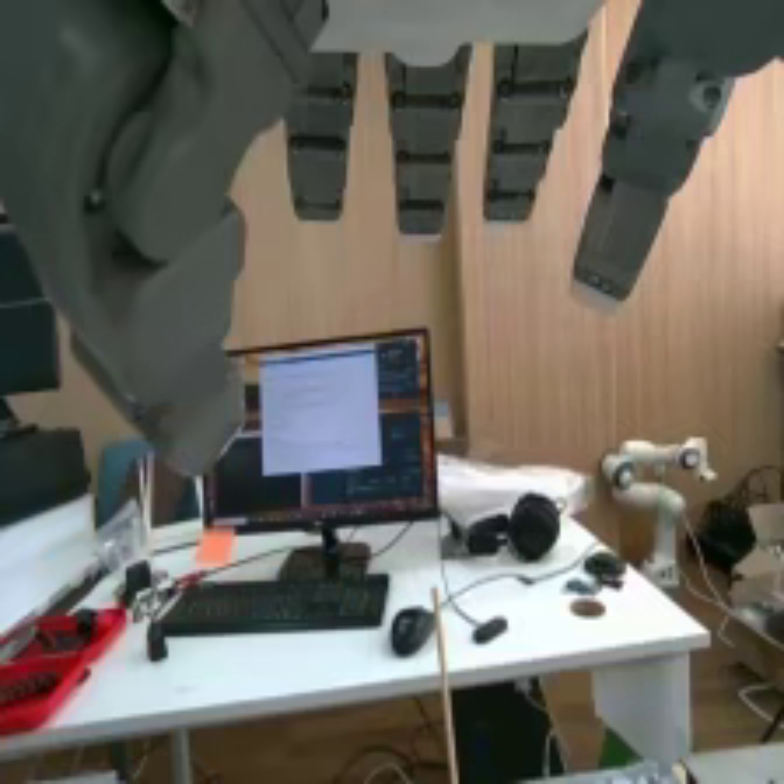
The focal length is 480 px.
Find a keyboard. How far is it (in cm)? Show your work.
Position in the image: (309, 607)
Opposite edges: (169, 610), (382, 601)
Apparent size = √((382 − 169)² + (610 − 601)²) = 213 px
Physical size ≈ 42.0 cm
Distance from the camera = focal length × physical size ÷ apparent size = 480 × 42.0 ÷ 213 = 94.6 cm
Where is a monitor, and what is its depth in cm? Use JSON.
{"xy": [337, 435], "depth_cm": 106.7}
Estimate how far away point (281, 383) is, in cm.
108.8
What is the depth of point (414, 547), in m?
1.135
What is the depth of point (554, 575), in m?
0.948
